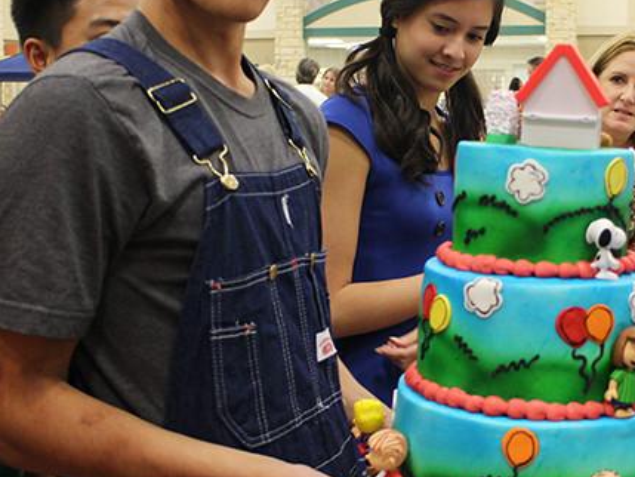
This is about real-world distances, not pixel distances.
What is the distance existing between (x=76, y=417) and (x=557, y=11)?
51.2 ft

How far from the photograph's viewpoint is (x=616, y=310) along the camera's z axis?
5.00 ft

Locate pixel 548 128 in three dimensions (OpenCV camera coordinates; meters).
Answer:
(0.40, -0.19, 1.64)

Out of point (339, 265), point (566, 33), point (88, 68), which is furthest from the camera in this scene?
point (566, 33)

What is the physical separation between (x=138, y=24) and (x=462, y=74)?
1.26 metres

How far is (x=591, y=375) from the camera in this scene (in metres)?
1.51

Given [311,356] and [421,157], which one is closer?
[311,356]

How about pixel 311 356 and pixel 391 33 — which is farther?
pixel 391 33

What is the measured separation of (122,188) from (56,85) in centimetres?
16

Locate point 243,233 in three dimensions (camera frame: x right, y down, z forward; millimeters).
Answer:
(-105, -8, 1432)

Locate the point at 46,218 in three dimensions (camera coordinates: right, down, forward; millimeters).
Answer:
(-342, -26, 1292)

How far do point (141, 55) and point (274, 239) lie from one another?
0.33m

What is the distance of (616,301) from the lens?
152 cm

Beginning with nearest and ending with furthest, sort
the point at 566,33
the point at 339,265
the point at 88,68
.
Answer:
the point at 88,68 → the point at 339,265 → the point at 566,33

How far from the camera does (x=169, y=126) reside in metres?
1.38

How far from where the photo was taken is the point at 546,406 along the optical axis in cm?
149

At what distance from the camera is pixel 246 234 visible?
4.71 feet

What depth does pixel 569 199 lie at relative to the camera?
156 centimetres

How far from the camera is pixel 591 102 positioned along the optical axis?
1.61 meters

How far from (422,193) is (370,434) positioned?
857mm

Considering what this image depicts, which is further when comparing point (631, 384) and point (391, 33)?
point (391, 33)

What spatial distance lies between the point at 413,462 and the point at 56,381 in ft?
1.90

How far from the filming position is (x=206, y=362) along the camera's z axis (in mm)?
1400
